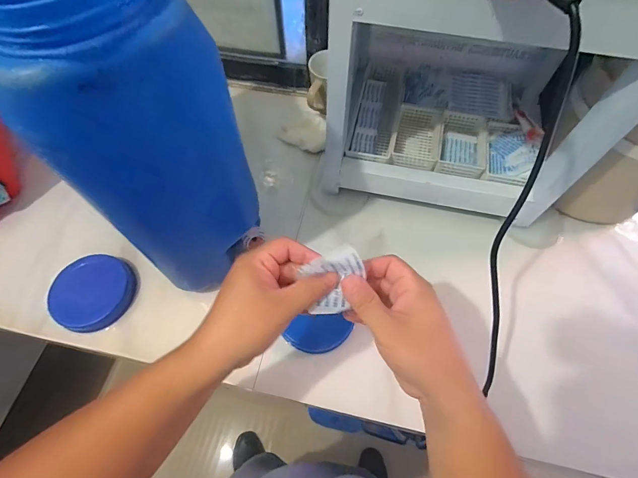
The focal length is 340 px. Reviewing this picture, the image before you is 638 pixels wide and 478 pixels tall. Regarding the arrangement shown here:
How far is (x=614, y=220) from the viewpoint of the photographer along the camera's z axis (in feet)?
1.924

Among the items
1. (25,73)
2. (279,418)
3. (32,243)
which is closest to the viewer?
(25,73)

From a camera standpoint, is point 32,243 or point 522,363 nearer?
point 522,363

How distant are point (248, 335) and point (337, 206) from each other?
37.2cm

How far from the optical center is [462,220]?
1.841 ft

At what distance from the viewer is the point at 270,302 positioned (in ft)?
0.982

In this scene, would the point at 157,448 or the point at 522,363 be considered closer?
the point at 157,448

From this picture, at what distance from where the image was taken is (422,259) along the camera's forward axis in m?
0.572

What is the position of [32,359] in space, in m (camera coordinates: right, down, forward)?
(-0.793, 0.334, 0.944)

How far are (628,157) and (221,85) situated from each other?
53.5 centimetres

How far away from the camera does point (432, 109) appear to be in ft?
1.988

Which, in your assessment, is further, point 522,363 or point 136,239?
point 522,363

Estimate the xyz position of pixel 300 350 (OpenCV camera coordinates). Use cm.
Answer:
(-2.7, 16.4, 49.9)

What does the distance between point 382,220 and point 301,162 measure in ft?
0.651

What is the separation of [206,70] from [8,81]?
13.2cm

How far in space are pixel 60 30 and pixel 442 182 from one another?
1.589 feet

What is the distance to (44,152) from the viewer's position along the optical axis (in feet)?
0.852

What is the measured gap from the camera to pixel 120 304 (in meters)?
0.519

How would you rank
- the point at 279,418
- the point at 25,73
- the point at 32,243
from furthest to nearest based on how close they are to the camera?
the point at 279,418 > the point at 32,243 > the point at 25,73

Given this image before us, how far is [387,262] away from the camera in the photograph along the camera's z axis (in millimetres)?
331

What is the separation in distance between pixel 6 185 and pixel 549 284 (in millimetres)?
931

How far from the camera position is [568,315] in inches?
20.67

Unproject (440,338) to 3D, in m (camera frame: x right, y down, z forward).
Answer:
(0.102, 0.083, 0.285)
